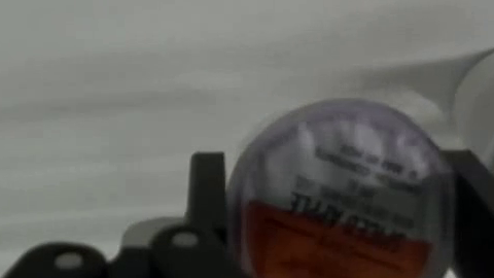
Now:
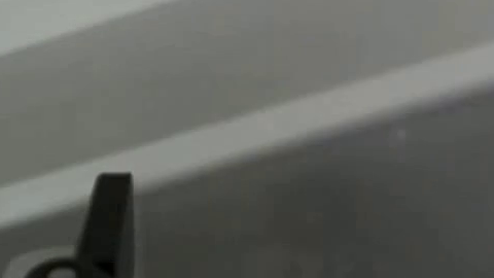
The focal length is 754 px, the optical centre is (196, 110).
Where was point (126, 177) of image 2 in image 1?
on the gripper
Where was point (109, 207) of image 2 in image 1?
on the gripper
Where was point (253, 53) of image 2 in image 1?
out of view
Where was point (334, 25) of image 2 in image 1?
out of view
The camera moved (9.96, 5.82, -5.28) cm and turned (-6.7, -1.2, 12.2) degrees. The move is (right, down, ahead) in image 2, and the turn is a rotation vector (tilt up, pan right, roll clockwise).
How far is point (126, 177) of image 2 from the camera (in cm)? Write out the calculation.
Same point in image 1: it moves with the camera, so can't triangulate
Depth ≈ 15.1 cm
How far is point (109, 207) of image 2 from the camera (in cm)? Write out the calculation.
Same point in image 1: it moves with the camera, so can't triangulate
Depth ≈ 13.8 cm
